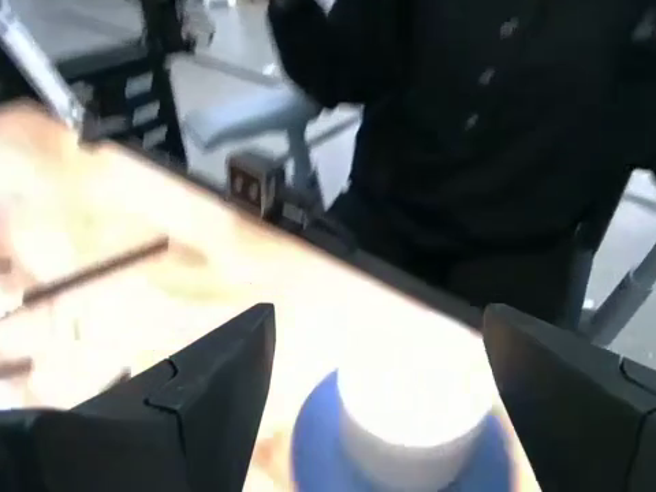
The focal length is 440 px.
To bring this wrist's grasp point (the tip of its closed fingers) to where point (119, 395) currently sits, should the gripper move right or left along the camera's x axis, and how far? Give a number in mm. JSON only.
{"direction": "left", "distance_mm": 44}

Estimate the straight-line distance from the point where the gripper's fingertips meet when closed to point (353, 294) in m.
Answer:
0.214

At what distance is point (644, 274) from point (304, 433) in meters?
0.640

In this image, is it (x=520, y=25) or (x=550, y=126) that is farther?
(x=550, y=126)

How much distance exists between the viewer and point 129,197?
0.419 meters

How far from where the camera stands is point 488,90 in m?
0.491

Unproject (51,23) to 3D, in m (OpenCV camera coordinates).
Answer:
(-2.346, -1.884, 3.811)

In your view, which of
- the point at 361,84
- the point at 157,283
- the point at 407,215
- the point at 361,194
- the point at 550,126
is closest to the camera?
the point at 157,283

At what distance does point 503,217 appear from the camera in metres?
0.574

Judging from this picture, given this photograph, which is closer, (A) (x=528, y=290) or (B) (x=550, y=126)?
(B) (x=550, y=126)

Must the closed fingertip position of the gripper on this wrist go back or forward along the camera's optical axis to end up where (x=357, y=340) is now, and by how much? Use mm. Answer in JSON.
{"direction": "forward", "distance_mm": 179}

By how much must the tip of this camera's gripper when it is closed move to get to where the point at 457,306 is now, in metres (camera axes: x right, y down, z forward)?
(0.078, 0.023, 0.203)

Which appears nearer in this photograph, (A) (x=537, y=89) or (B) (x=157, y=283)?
(B) (x=157, y=283)

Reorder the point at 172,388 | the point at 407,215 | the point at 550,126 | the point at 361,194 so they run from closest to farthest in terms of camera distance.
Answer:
the point at 172,388 → the point at 550,126 → the point at 407,215 → the point at 361,194

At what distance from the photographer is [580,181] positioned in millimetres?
548

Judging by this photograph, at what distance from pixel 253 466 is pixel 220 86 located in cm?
277.2

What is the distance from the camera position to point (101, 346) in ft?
0.938

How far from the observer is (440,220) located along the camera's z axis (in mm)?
603

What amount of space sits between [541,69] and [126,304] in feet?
1.517

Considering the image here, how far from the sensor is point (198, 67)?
9.715ft

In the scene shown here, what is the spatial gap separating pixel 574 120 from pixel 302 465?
0.470 metres

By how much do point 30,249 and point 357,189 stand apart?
44.9 cm

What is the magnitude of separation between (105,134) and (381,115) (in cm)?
34.4

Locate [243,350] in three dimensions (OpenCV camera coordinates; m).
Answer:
(-0.016, 0.020, 0.083)

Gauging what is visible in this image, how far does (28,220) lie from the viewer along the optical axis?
39.0 centimetres

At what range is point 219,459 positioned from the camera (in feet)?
0.238

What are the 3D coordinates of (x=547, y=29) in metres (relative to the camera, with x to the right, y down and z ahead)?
(0.226, -0.223, 0.445)
